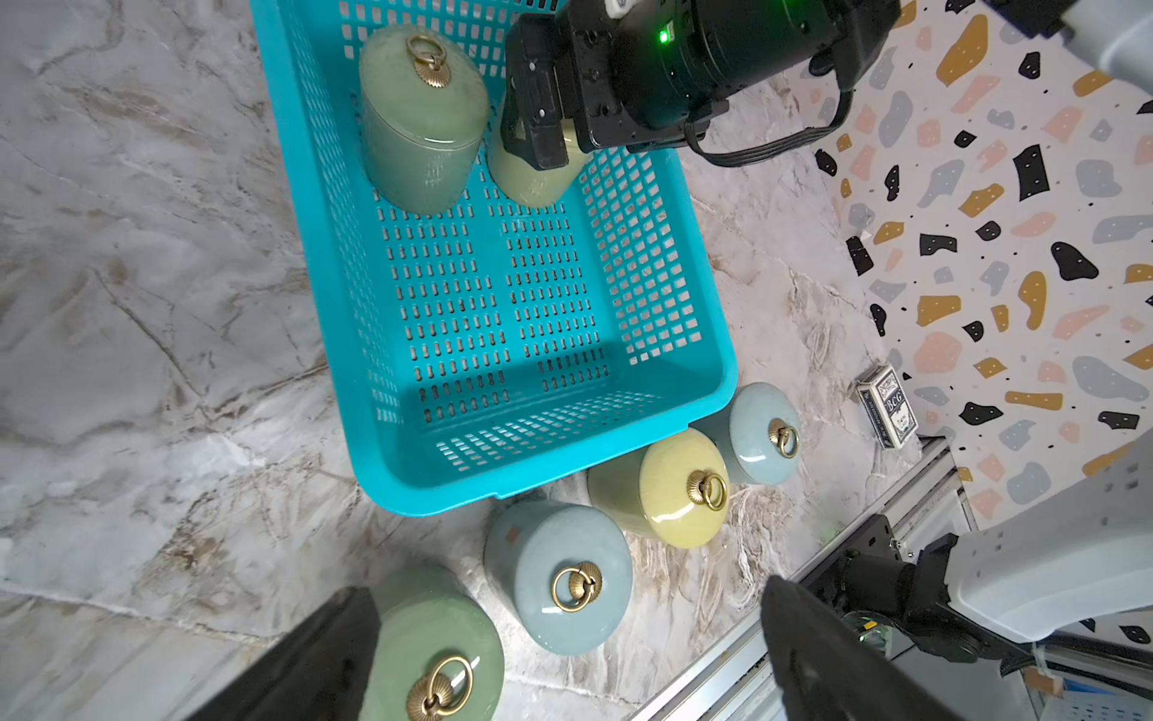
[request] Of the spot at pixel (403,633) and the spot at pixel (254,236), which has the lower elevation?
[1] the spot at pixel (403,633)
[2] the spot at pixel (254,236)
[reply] [2] the spot at pixel (254,236)
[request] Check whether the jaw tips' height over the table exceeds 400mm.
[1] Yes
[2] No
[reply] [2] No
